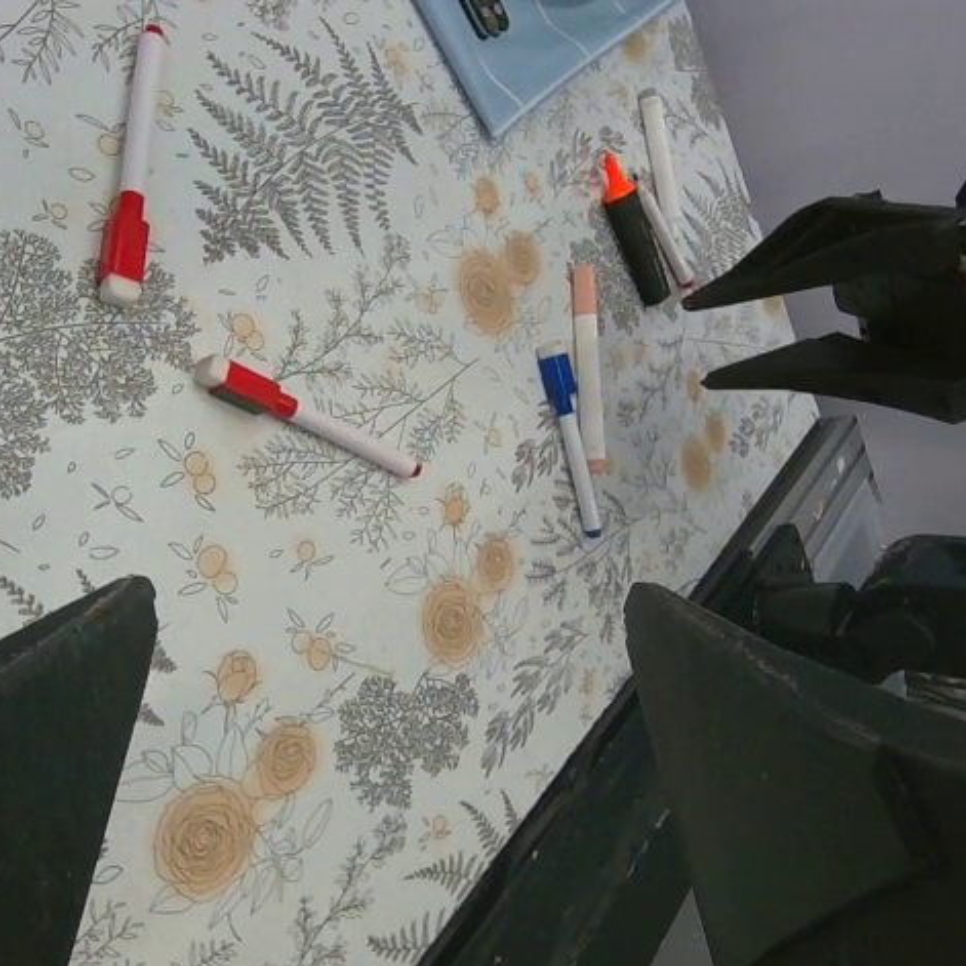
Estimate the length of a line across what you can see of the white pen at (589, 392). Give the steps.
True size ≈ 12.2 cm
Opposite edges: (581, 265), (594, 472)
Apparent size = √((594 - 581)² + (472 - 265)²) = 207 px
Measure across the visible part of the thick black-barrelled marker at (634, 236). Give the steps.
True size ≈ 10.0 cm
Opposite edges: (605, 153), (658, 303)
Apparent size = √((658 - 605)² + (303 - 153)²) = 159 px
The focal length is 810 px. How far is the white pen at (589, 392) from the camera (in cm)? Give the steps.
Distance from the camera = focal length × true size / apparent size = 810 × 12.2 / 207 = 47.7 cm
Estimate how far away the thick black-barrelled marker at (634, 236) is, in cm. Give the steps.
Distance from the camera = focal length × true size / apparent size = 810 × 10.0 / 159 = 50.9 cm
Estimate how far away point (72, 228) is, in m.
0.277
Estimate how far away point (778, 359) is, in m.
0.413
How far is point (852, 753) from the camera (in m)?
0.076
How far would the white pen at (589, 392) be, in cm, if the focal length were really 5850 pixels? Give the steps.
Distance from the camera = focal length × true size / apparent size = 5850 × 12.2 / 207 = 344.8 cm
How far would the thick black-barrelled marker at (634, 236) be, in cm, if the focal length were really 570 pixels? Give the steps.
Distance from the camera = focal length × true size / apparent size = 570 × 10.0 / 159 = 35.8 cm
